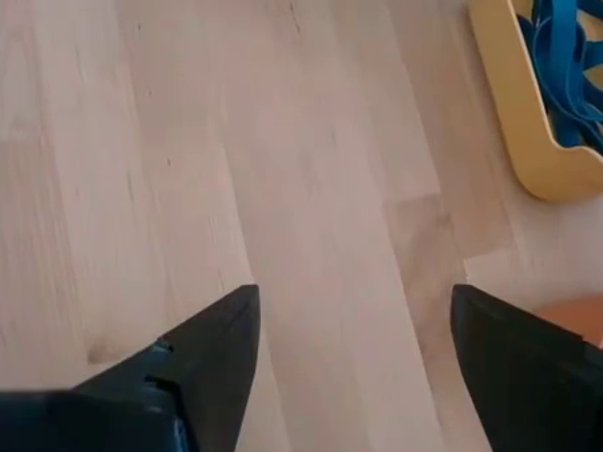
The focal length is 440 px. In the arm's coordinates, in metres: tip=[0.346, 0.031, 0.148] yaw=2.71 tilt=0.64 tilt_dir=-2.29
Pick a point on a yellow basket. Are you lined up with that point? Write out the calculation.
Yellow basket: at (564, 174)
Where the gripper would land if lowered vertically: (276, 332)
Gap right in the image ≈ 0.175 m
Gap up in the image ≈ 0.097 m
Image right, in the arm's axes = (cos(yaw), sin(yaw)) = (cos(2.71), sin(2.71)) = (-0.908, 0.418)
Image up, in the arm's axes = (-sin(yaw), cos(yaw)) = (-0.418, -0.908)
Move = gap right · image right + gap up · image up = 0.175 · (-0.908, 0.418) + 0.097 · (-0.418, -0.908) = (-0.199, -0.015) m
New position = tip + move = (0.346, 0.031) + (-0.199, -0.015) = (0.147, 0.016) m
Distance to move = √((-0.199)² + (-0.015)²) = 0.200 m
Lined up (within 0.02 m)? 0.200 ≥ 0.02, so no
